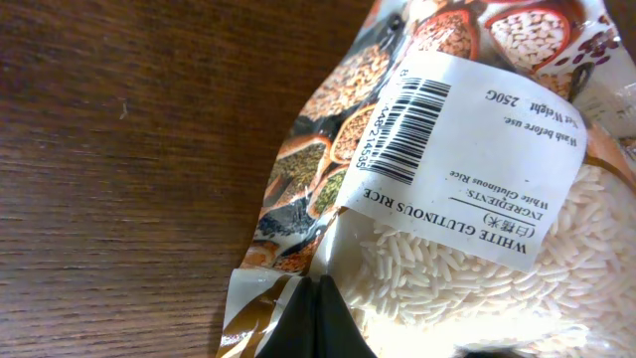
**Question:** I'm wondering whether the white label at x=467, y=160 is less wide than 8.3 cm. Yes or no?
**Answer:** yes

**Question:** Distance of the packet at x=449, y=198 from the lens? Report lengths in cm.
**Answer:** That's 7.8 cm.

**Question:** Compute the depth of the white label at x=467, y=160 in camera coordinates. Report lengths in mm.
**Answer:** 77 mm or so.

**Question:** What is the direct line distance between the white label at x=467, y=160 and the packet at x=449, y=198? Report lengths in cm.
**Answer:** ~1.0 cm

